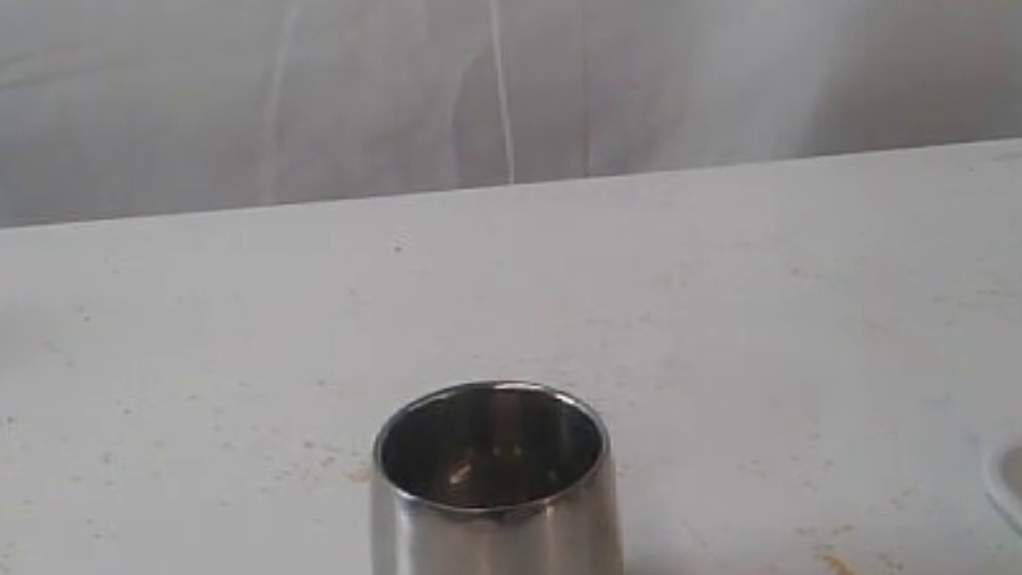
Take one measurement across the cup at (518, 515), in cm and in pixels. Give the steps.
Physical size ≈ 6.8 cm
Edges: (371, 529), (615, 507)
Apparent size = √((615 - 371)² + (529 - 507)²) = 245 px
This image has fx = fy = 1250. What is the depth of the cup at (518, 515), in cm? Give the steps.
Depth = focal length · physical size / apparent size = 1250 · 6.8 / 245 = 34.7 cm
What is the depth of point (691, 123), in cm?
78.1
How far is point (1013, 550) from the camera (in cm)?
41.6
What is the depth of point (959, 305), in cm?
56.4
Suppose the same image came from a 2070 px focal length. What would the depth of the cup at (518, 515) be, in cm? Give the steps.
Depth = focal length · physical size / apparent size = 2070 · 6.8 / 245 = 57.5 cm
